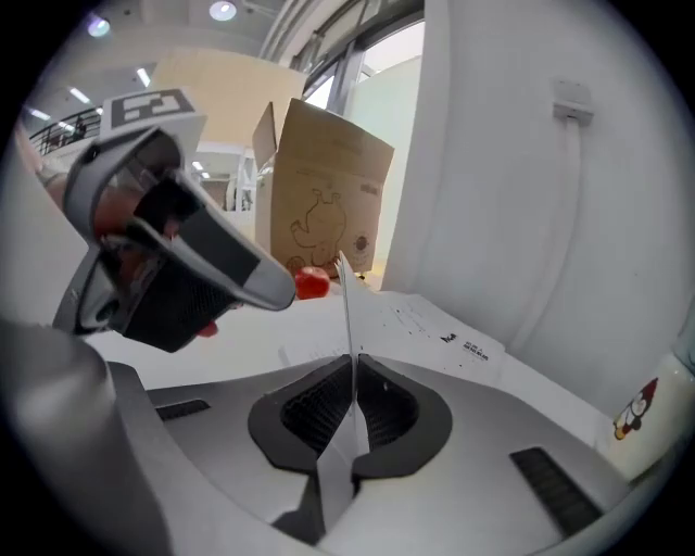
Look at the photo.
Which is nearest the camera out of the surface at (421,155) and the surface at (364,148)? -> Weighing the surface at (421,155) against the surface at (364,148) for camera distance, the nearer is the surface at (421,155).
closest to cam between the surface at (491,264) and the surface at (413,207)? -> Between the surface at (413,207) and the surface at (491,264), the nearer to the camera turns out to be the surface at (491,264).
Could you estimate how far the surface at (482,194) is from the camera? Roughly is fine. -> The estimated depth of the surface at (482,194) from the camera is 10 in.
